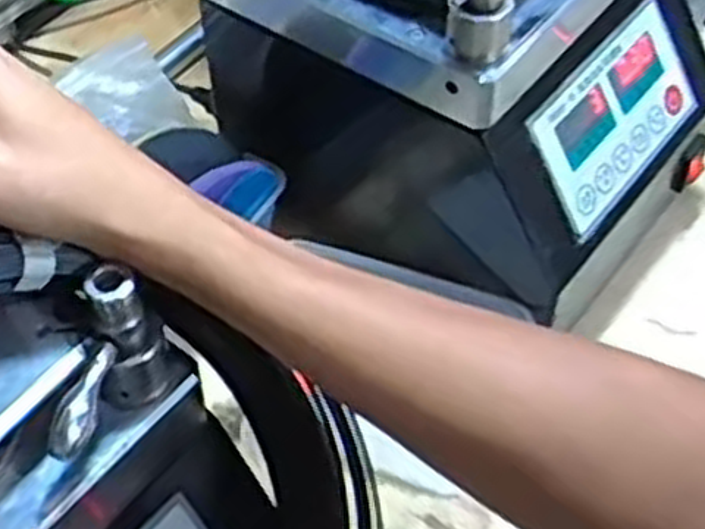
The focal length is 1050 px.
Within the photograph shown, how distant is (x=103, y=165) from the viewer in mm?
387

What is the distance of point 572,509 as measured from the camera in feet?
1.315

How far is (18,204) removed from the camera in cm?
37.2

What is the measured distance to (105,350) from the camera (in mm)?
409

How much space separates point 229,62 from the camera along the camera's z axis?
0.724 meters

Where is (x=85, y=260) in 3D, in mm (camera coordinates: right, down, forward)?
(-105, -1, 405)

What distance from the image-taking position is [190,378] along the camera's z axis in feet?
1.480

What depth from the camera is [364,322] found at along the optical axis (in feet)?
1.304

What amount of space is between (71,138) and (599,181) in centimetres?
38.0

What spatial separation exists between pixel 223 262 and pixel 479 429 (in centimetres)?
11.1

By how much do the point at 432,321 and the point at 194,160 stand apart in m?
0.338

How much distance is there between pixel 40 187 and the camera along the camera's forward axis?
37.3 centimetres

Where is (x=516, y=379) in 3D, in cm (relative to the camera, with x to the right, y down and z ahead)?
(5.9, 4.1, 39.8)

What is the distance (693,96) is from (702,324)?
15.7 cm

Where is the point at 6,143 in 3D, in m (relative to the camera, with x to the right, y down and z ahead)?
(-0.127, -0.044, 0.373)

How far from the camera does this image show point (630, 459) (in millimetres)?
389
